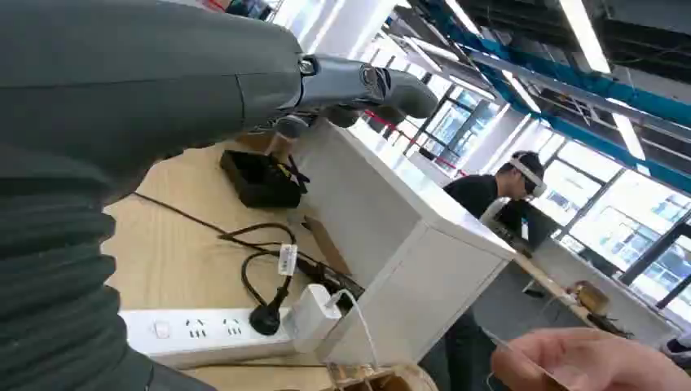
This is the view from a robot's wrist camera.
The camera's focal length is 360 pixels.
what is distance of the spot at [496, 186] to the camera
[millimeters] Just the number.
1907

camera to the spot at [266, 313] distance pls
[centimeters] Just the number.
40.1

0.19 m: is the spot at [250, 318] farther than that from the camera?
yes

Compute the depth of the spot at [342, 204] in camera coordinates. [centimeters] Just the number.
79.5

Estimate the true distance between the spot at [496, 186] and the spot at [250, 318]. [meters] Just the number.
1.779

